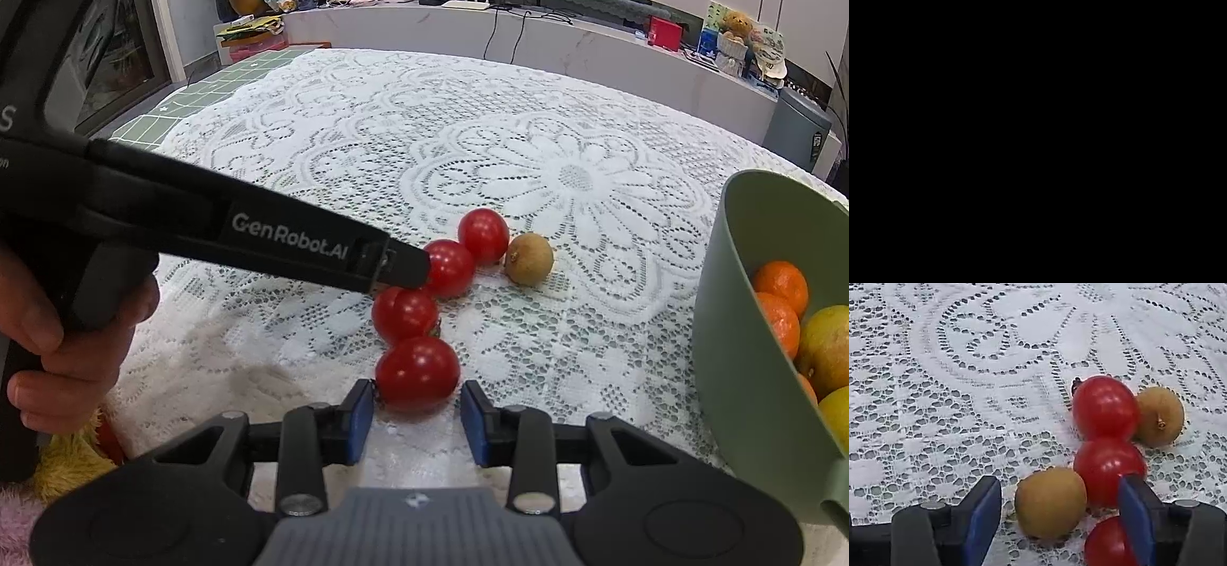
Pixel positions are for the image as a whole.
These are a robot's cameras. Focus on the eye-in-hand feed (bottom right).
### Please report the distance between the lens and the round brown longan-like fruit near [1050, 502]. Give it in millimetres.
161

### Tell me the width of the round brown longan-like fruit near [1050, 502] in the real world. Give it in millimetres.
27

